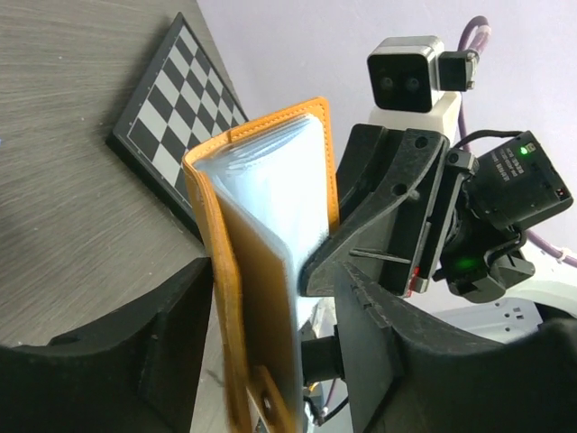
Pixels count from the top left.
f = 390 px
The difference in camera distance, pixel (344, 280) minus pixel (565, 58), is -21.2 inches.
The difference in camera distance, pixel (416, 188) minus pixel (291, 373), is 3.7 inches.
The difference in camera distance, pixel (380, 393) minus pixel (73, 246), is -8.3 inches.
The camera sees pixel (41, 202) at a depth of 11.0 inches.
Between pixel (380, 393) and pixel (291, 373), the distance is 1.8 inches.
